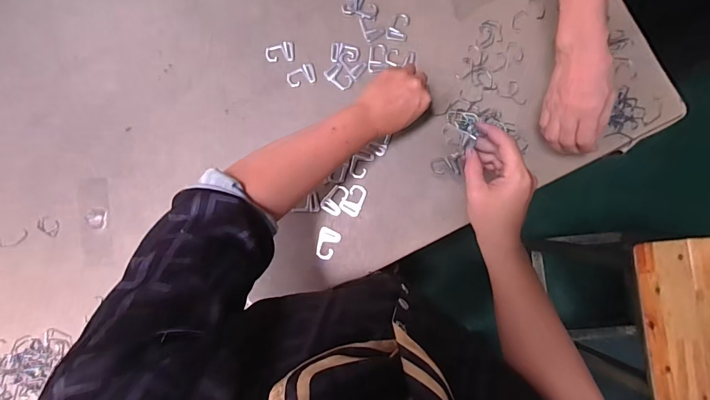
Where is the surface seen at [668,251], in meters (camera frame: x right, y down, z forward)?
(0.563, 0.092, 0.720)

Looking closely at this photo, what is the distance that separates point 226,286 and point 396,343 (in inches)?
5.56

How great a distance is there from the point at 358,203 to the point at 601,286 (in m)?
1.12

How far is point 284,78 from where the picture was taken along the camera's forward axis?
0.61 m

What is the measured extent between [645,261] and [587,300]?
69.6cm

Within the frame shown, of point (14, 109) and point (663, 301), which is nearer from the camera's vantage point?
point (14, 109)

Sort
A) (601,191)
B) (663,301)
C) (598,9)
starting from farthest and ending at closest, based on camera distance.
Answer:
(601,191), (663,301), (598,9)

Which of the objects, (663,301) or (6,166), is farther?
(663,301)

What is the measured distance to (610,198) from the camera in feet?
4.81

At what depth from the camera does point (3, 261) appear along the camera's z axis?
607 mm

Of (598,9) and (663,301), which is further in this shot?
(663,301)

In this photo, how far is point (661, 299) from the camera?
0.72m

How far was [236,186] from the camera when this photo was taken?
0.38m

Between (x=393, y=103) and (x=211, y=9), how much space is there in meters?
0.34

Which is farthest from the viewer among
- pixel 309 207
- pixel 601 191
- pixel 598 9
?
pixel 601 191

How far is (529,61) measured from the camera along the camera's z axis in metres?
0.59

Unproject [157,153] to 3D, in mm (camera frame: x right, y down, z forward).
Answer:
(-300, -70, 609)

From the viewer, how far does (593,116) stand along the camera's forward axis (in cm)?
47.5

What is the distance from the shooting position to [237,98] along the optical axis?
0.61 m

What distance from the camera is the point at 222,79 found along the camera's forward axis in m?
0.61

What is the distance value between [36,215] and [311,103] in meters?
0.45

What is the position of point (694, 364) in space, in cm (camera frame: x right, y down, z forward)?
(60.5, 29.3, 71.4)

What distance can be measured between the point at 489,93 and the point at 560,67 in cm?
10.6
